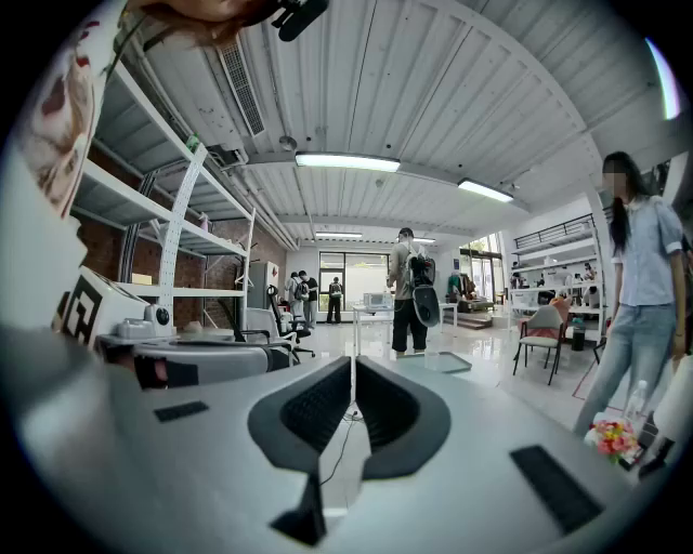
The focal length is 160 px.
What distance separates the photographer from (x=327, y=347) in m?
2.932

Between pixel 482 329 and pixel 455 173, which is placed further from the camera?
pixel 482 329

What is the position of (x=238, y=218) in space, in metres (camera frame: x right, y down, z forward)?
(-1.328, -0.671, 1.632)

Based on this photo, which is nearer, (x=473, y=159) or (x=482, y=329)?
(x=473, y=159)

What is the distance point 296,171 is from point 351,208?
150.6 cm

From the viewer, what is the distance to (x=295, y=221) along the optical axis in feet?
12.220

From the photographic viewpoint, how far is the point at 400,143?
1.725 metres

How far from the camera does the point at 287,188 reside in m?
2.691

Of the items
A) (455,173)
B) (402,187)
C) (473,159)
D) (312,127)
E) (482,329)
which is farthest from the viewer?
(482,329)

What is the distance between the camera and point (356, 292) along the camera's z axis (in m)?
5.110

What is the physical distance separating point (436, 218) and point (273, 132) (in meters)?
3.848

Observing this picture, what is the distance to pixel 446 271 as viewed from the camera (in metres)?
5.260

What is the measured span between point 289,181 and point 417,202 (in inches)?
100.13

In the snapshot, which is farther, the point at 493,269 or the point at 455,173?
the point at 493,269

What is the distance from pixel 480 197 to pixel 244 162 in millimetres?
4053

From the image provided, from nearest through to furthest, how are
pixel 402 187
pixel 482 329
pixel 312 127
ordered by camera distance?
1. pixel 312 127
2. pixel 402 187
3. pixel 482 329

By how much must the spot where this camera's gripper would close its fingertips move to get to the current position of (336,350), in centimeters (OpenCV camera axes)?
(-28.7, 132.3, 273.0)

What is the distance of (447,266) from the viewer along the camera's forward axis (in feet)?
17.311

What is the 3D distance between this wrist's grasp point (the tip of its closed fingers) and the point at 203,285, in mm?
2330

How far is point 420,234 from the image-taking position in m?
4.535

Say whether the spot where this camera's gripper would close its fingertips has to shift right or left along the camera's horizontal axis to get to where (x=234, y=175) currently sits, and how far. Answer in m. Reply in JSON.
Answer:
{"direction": "left", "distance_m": 1.533}

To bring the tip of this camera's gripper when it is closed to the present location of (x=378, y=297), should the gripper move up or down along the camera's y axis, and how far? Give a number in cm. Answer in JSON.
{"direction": "down", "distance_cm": 33.0}

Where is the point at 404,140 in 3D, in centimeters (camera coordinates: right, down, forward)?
(65.6, -170.5, 166.1)

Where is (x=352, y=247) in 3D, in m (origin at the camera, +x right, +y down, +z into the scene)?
(0.007, -0.890, 5.126)

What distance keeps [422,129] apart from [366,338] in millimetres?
3895

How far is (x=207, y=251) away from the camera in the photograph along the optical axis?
4.600 feet

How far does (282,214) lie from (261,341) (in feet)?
10.208
